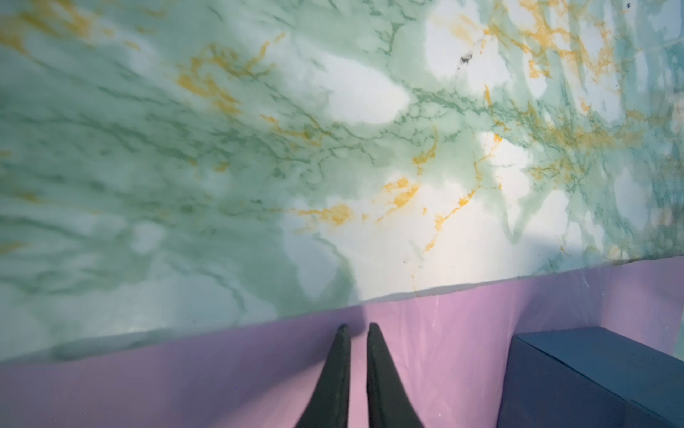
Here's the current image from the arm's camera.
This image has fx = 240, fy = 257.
Please determine whether the point at (x=481, y=243) is closer to the camera than the point at (x=246, y=413).

no

Please determine whether the point at (x=230, y=218) is closer to the camera than the point at (x=603, y=320).

yes

Please tell me the depth of the point at (x=112, y=344) as seen from the camera. [meters]

roughly 0.066 metres

